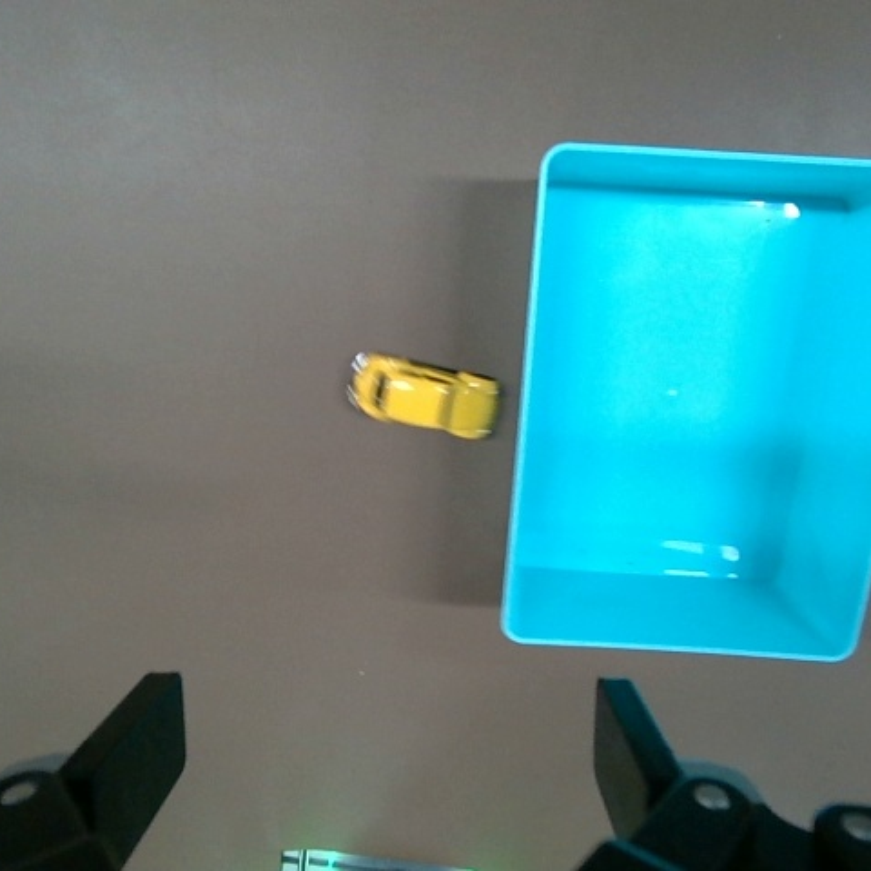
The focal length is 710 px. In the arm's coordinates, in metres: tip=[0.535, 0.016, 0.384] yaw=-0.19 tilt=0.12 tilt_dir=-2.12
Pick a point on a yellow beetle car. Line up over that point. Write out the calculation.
Yellow beetle car: pixel (391, 389)
Going straight down, the gripper lands at: (443, 406)
Gap right in the image ≈ -0.037 m
Gap up in the image ≈ 0.013 m
Image right, in the arm's axes = (cos(yaw), sin(yaw)) = (cos(-0.19), sin(-0.19)) = (0.982, -0.189)
Image up, in the arm's axes = (-sin(yaw), cos(yaw)) = (0.189, 0.982)
Move = gap right × image right + gap up × image up = -0.037 × (0.982, -0.189) + 0.013 × (0.189, 0.982) = (-0.034, 0.020) m
New position = tip + move = (0.535, 0.016) + (-0.034, 0.020) = (0.501, 0.036) m
Length of the move = √((-0.034)² + 0.020²) = 0.039 m
Lined up to begin with (within 0.02 m)? 0.039 ≥ 0.02, so no
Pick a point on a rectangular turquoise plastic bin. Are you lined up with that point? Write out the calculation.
Rectangular turquoise plastic bin: pixel (733, 303)
Going straight down, the gripper lands at: (443, 406)
Gap right in the image ≈ 0.214 m
Gap up in the image ≈ 0.070 m
Image right, in the arm's axes = (cos(yaw), sin(yaw)) = (cos(-0.19), sin(-0.19)) = (0.982, -0.189)
Image up, in the arm's axes = (-sin(yaw), cos(yaw)) = (0.189, 0.982)
Move = gap right × image right + gap up × image up = 0.214 × (0.982, -0.189) + 0.070 × (0.189, 0.982) = (0.223, 0.028) m
New position = tip + move = (0.535, 0.016) + (0.223, 0.028) = (0.758, 0.044) m
Length of the move = √(0.223² + 0.028²) = 0.225 m
Lined up (within 0.02 m)? 0.225 ≥ 0.02, so no
